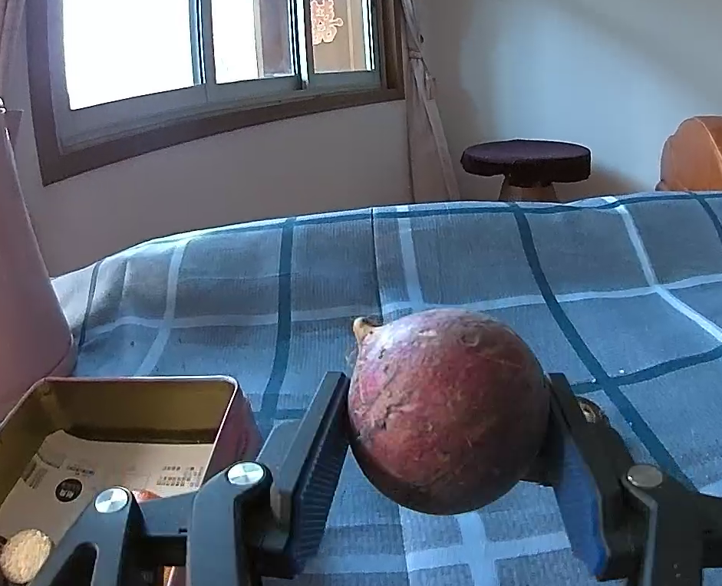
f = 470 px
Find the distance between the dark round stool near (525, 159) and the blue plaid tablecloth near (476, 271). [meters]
1.773
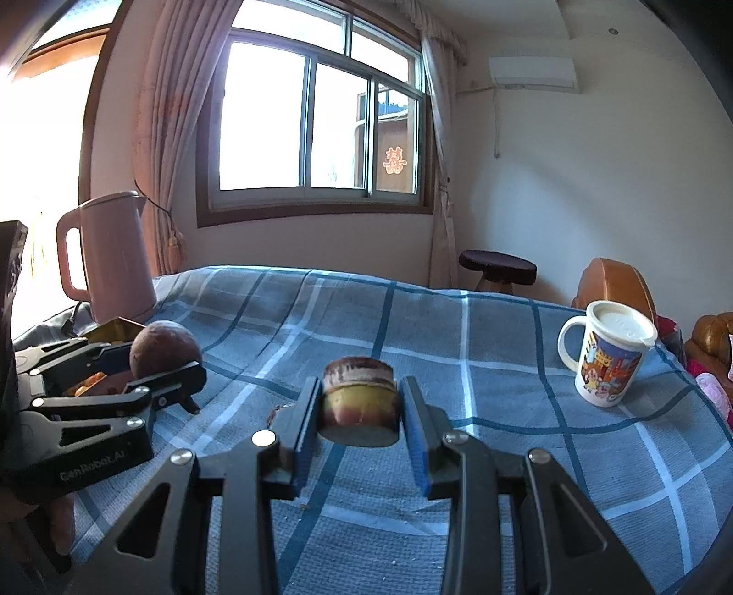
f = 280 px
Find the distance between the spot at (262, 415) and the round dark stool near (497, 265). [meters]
1.933
